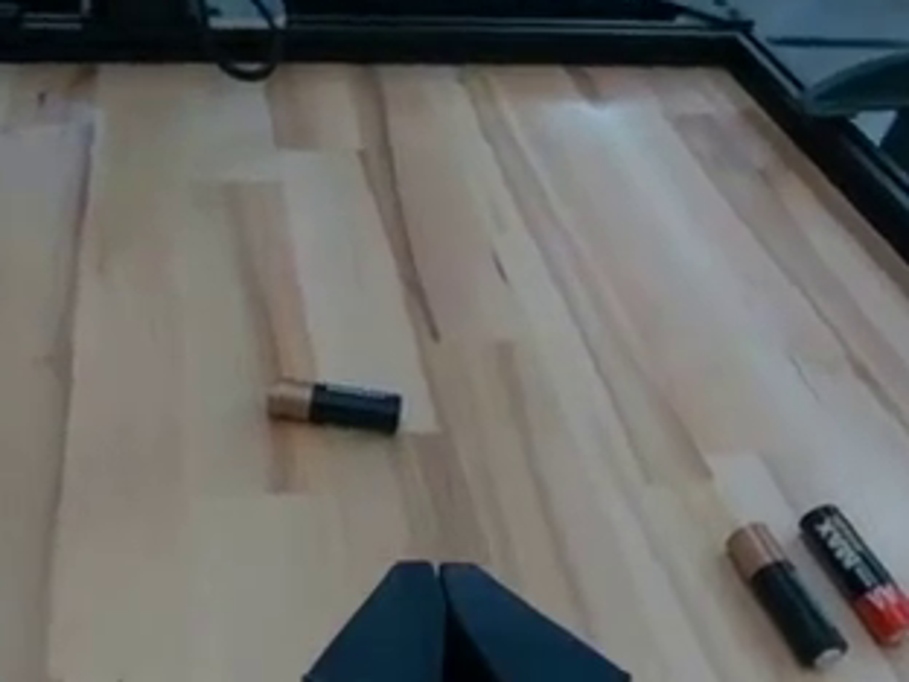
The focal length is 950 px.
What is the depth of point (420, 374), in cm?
37.1
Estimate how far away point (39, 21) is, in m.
0.533
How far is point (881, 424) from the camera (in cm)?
36.8
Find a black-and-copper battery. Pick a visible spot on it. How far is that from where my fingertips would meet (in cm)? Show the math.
Where the fingertips would meet: at (425, 605), depth: about 10.9 cm
Black-and-copper battery: at (756, 555), depth: about 30.6 cm
Forward = object depth - fingertip depth = 30.6 - 10.9 = 19.7 cm
Right of the fingertips: about 12.6 cm
Down from the fingertips: about 1.8 cm
Distance = sqrt(forward^2 + right^2 + down^2) = sqrt(19.7^2 + 12.6^2 + 1.8^2) = 23.5 cm
